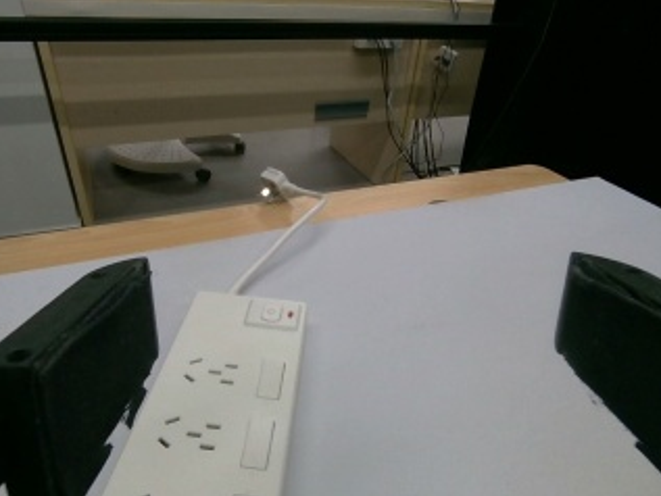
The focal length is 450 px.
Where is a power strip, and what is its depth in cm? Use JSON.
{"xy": [205, 449], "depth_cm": 24.0}
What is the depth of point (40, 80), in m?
1.185
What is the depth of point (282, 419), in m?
0.258
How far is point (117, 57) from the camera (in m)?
1.242
